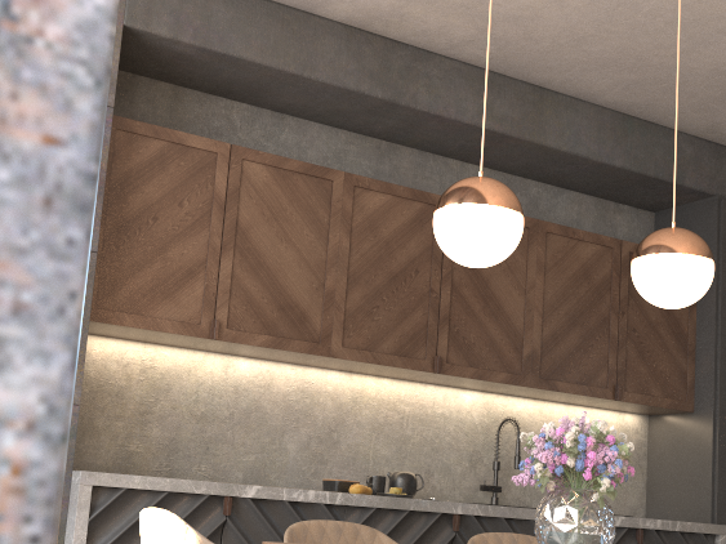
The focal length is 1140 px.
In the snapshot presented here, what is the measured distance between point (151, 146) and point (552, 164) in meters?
2.22

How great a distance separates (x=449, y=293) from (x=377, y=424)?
74cm

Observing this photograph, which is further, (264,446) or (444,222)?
(264,446)

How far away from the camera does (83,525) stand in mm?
4176

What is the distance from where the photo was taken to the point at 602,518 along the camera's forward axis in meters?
2.92

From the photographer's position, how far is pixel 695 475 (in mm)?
6060

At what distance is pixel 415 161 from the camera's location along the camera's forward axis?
591 cm

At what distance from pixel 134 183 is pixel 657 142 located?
288 centimetres

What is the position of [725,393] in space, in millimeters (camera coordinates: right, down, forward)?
(1951, 656, 6070)

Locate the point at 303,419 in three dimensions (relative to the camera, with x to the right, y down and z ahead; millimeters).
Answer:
(-281, 698, 5357)

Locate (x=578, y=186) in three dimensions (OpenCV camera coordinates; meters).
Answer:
(1.19, -0.47, 6.33)

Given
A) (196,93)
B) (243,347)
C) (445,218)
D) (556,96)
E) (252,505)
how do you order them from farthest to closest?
1. (556,96)
2. (196,93)
3. (243,347)
4. (252,505)
5. (445,218)

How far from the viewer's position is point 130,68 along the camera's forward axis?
16.9 feet

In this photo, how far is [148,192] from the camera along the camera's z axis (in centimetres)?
478

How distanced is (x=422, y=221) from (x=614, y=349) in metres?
1.31

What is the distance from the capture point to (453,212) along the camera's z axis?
291 cm

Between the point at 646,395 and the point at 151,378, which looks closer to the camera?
the point at 151,378

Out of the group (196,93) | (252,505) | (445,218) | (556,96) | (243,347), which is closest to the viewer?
(445,218)

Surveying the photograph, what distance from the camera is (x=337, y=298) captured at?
16.9 feet

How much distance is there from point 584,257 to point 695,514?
4.97 feet

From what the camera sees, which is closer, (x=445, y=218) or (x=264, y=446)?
(x=445, y=218)

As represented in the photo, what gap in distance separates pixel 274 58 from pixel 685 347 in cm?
280

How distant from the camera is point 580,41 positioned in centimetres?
522
